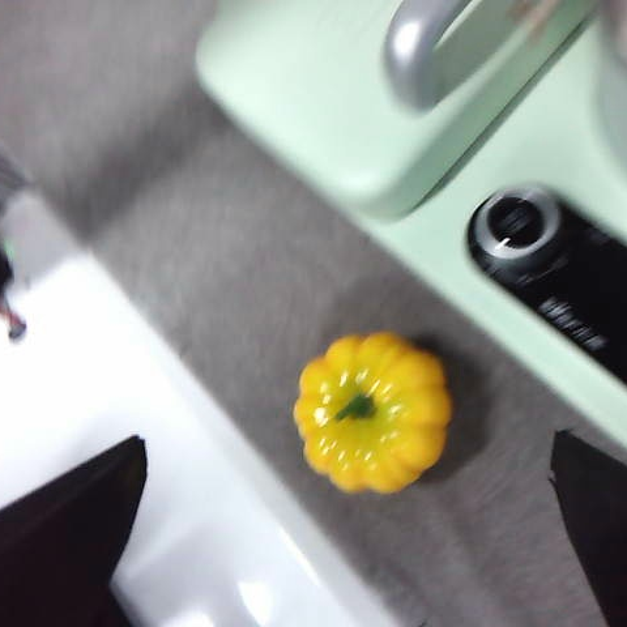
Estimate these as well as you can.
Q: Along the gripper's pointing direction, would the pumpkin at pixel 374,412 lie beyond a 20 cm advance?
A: Nope
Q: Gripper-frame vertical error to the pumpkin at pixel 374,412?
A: Down by 7.5 cm
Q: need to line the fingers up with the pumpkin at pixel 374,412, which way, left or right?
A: Right
